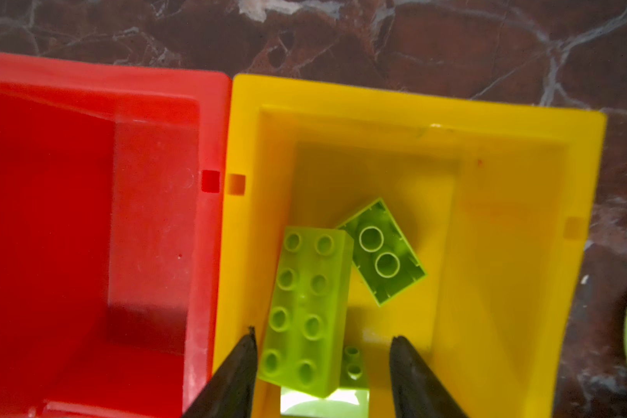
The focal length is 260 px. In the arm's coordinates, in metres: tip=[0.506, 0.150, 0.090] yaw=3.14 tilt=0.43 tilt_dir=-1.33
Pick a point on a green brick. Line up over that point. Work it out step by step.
Green brick: pixel (304, 334)
Going straight down, the gripper lands at: (320, 323)
Offset right in the image ≈ -0.006 m
Offset up in the image ≈ -0.004 m
Image right, in the arm's axes = (cos(yaw), sin(yaw)) = (cos(3.14), sin(3.14)) = (-1.000, 0.002)
Image up, in the arm's axes = (-sin(yaw), cos(yaw)) = (-0.002, -1.000)
Move = offset right × image right + offset up × image up = -0.006 × (-1.000, 0.002) + (-0.004) × (-0.002, -1.000) = (0.006, 0.004) m
Target = tip + move = (0.506, 0.150) + (0.006, 0.004) = (0.512, 0.154) m
Length of the move = √(0.006² + 0.004²) = 0.007 m
Lined up before moving (within 0.02 m)? 0.007 < 0.02, so yes
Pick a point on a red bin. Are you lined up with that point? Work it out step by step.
Red bin: pixel (93, 148)
Going straight down, the gripper lands at: (320, 323)
Offset right in the image ≈ -0.141 m
Offset up in the image ≈ 0.076 m
Image right, in the arm's axes = (cos(yaw), sin(yaw)) = (cos(3.14), sin(3.14)) = (-1.000, 0.002)
Image up, in the arm's axes = (-sin(yaw), cos(yaw)) = (-0.002, -1.000)
Move = offset right × image right + offset up × image up = -0.141 × (-1.000, 0.002) + 0.076 × (-0.002, -1.000) = (0.141, -0.076) m
Target = tip + move = (0.506, 0.150) + (0.141, -0.076) = (0.647, 0.074) m
Length of the move = √(0.141² + (-0.076)²) = 0.160 m
Lined up (within 0.02 m)? 0.160 ≥ 0.02, so no
